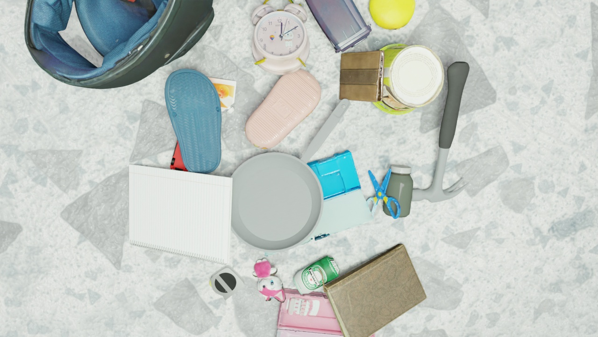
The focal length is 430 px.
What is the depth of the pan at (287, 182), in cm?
87.5
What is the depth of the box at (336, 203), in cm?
92.2
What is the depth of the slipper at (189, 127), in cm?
86.0
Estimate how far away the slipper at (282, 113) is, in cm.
87.5
